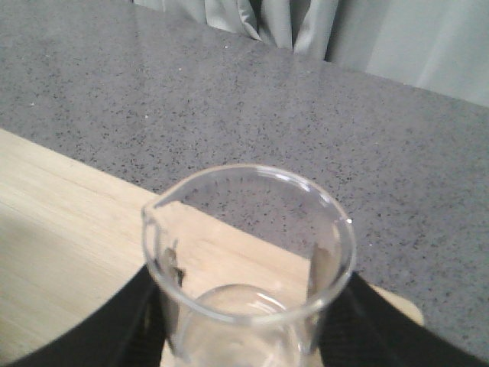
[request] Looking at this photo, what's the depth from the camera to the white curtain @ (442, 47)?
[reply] 40.8 cm
